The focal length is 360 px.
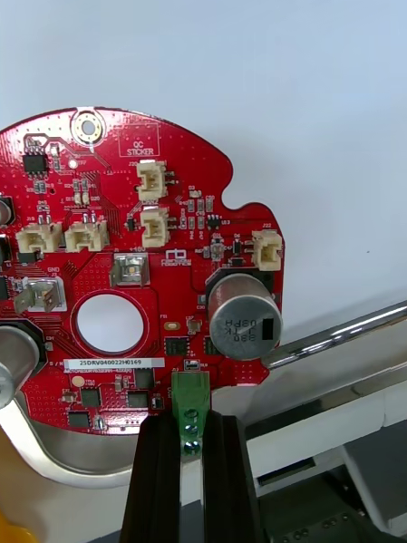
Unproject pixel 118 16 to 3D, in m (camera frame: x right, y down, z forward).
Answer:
(-0.031, -0.092, 0.123)

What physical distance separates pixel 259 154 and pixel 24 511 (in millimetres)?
226

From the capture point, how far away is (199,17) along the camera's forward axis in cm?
12.9

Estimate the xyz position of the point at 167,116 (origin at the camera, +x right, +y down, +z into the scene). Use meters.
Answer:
(-0.014, -0.062, 0.139)

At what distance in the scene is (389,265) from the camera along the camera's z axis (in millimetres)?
191

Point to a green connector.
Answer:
[190,401]

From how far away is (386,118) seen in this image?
16.0 cm

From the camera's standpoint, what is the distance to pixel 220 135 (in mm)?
146

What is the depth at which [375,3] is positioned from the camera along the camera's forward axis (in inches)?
5.58

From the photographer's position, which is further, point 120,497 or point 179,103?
point 120,497

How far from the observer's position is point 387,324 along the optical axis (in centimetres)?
19.1

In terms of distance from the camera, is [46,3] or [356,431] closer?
[46,3]

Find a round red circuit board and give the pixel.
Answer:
(121, 268)

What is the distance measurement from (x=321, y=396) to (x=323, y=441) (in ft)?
0.272

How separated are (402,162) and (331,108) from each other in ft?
0.156

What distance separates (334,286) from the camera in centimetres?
18.8

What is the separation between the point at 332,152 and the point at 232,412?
0.130 metres

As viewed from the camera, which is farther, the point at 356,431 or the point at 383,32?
the point at 356,431

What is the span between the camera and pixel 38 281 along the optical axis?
0.324 ft
